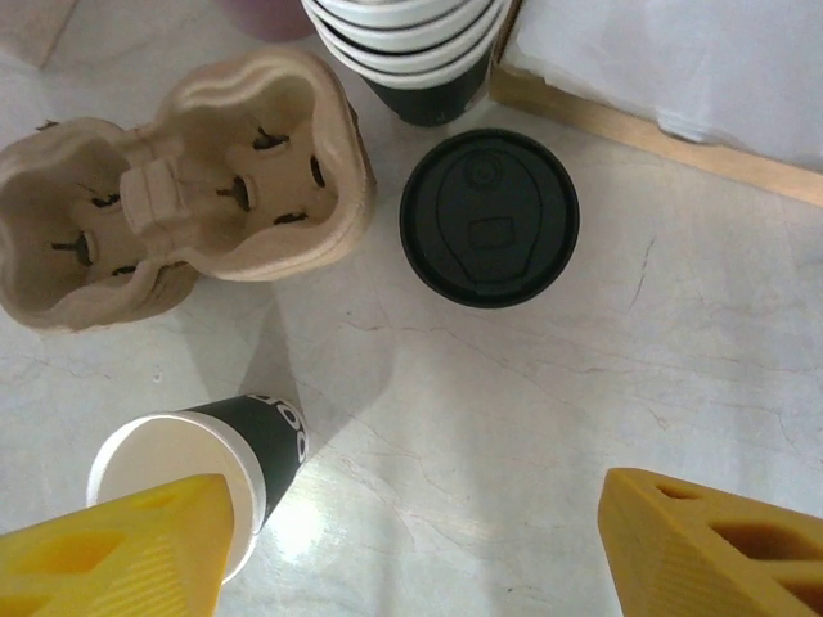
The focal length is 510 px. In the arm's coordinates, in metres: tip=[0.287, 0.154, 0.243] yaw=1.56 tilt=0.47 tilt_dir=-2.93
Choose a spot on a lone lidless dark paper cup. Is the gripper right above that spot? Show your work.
Lone lidless dark paper cup: at (193, 456)
Spot straight below the gripper: (451, 364)
Error right in the picture ~ -0.119 m
Error up in the picture ~ -0.033 m
Picture right, in the arm's axes = (cos(yaw), sin(yaw)) = (cos(1.56), sin(1.56)) = (0.011, 1.000)
Picture up, in the arm's axes = (-sin(yaw), cos(yaw)) = (-1.000, 0.011)
Move = error right * picture right + error up * picture up = -0.119 * (0.011, 1.000) + (-0.033) * (-1.000, 0.011) = (0.032, -0.119) m
Goal = tip + move = (0.287, 0.154) + (0.032, -0.119) = (0.319, 0.035) m
Length of the move = sqrt(0.032**2 + (-0.119)**2) = 0.123 m
Lined up (within 0.02 m)? 0.123 >= 0.02, so no
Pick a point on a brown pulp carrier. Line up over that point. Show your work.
Brown pulp carrier: at (180, 193)
Spot straight below the gripper: (451, 364)
Error right in the picture ~ -0.135 m
Error up in the picture ~ 0.096 m
Picture right, in the arm's axes = (cos(yaw), sin(yaw)) = (cos(1.56), sin(1.56)) = (0.011, 1.000)
Picture up, in the arm's axes = (-sin(yaw), cos(yaw)) = (-1.000, 0.011)
Move = error right * picture right + error up * picture up = -0.135 * (0.011, 1.000) + 0.096 * (-1.000, 0.011) = (-0.097, -0.134) m
Goal = tip + move = (0.287, 0.154) + (-0.097, -0.134) = (0.190, 0.020) m
Length of the move = sqrt((-0.097)**2 + (-0.134)**2) = 0.165 m
Lined up already (within 0.02 m)? 0.165 >= 0.02, so no
